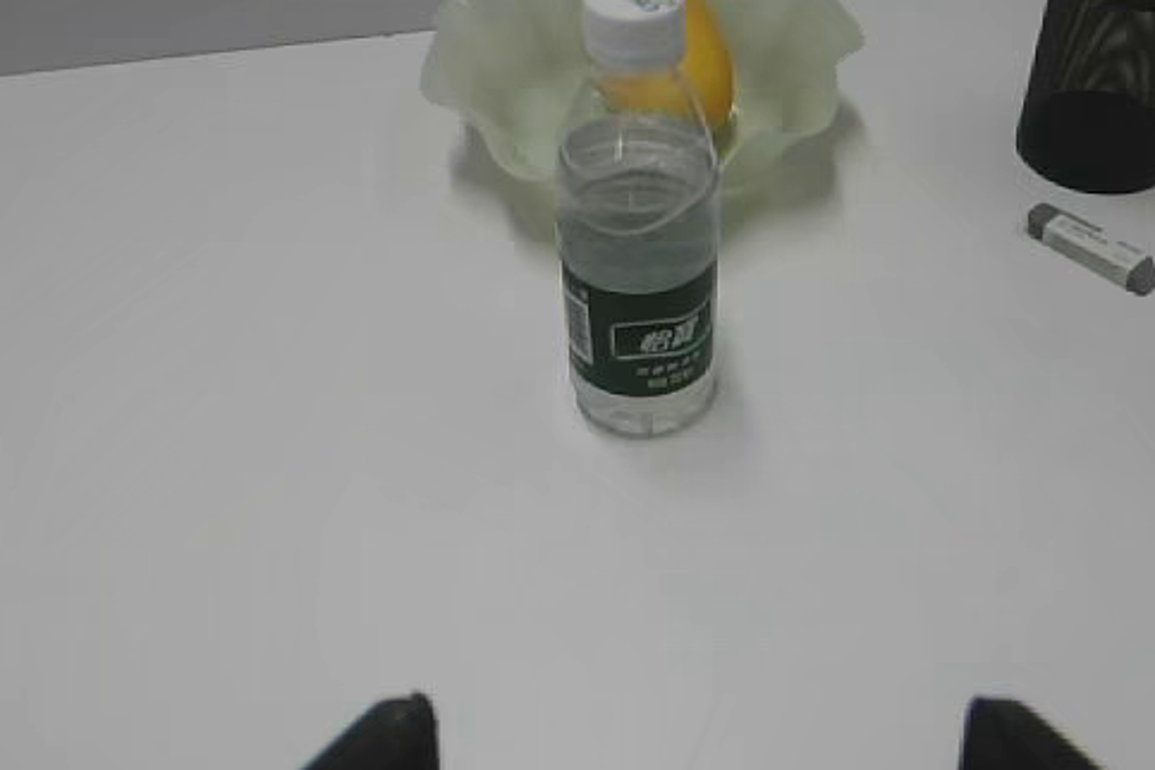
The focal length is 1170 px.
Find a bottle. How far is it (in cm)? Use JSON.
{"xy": [637, 173], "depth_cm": 38.5}
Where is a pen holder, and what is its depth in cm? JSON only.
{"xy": [1137, 8], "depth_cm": 49.9}
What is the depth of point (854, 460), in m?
0.46
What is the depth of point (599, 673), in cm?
39.8
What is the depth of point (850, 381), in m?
0.49
